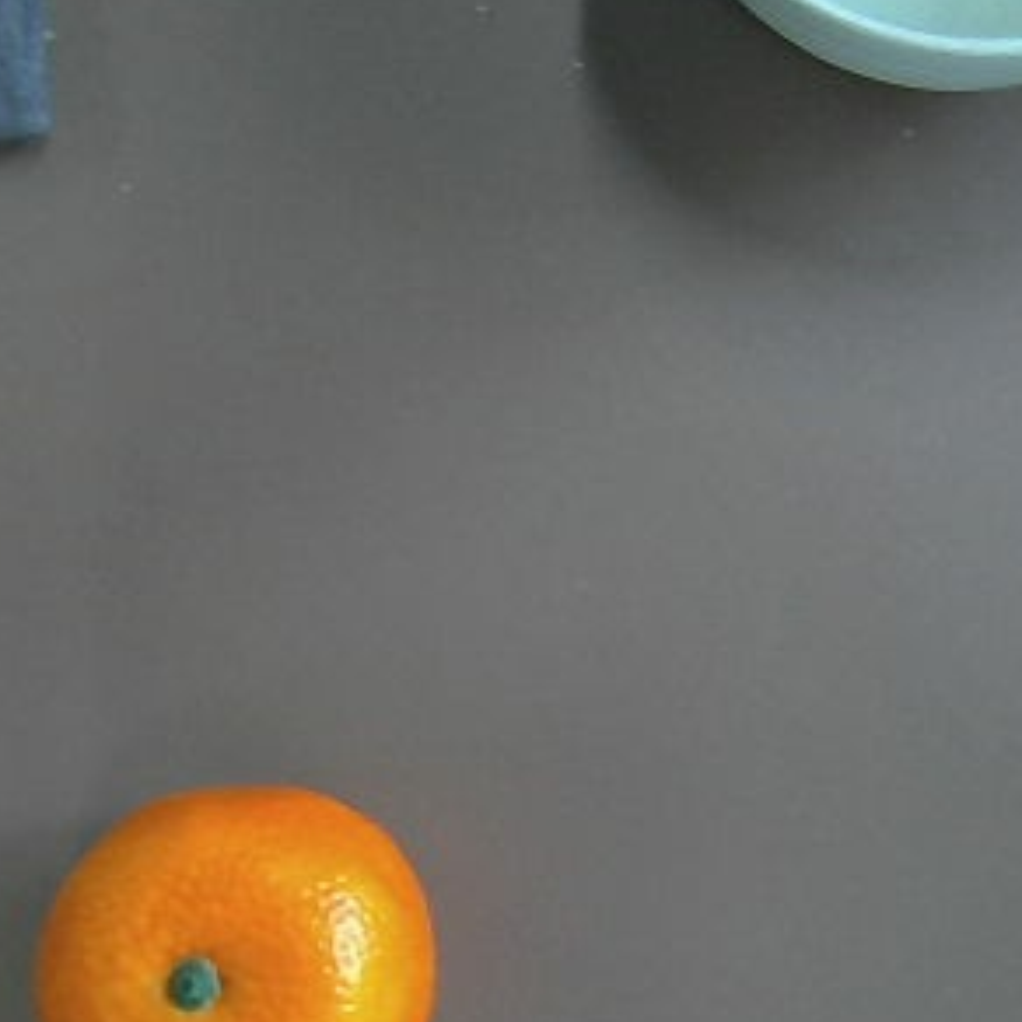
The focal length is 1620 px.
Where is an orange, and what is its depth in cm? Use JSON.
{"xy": [239, 950], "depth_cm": 28.2}
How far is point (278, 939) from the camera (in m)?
0.28
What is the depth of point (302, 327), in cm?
35.0
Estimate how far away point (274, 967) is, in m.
0.28
